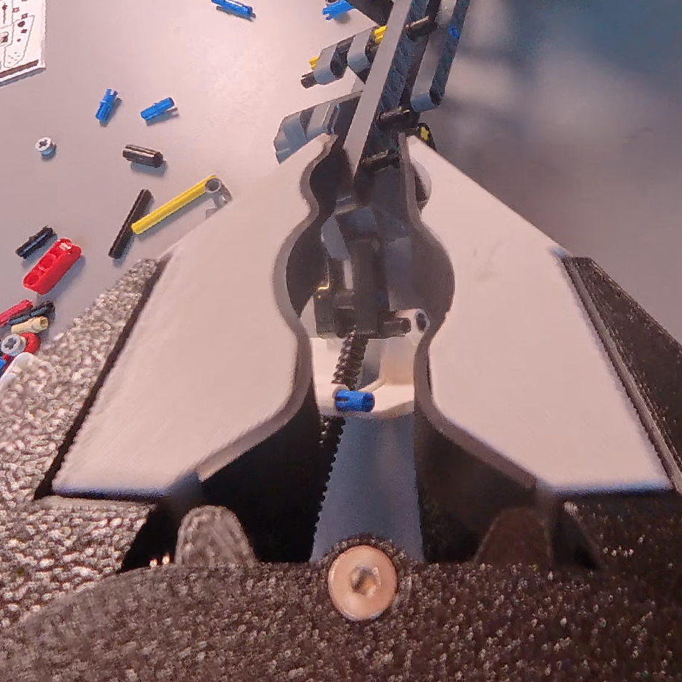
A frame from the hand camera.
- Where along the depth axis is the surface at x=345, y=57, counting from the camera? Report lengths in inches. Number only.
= 7.3
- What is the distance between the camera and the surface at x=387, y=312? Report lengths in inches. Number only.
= 6.0
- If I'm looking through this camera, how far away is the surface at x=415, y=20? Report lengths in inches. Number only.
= 6.7
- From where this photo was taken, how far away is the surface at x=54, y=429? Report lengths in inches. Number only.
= 3.0
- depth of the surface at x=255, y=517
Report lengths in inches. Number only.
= 3.1
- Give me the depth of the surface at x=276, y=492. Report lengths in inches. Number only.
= 3.1
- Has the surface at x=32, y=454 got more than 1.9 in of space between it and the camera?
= yes
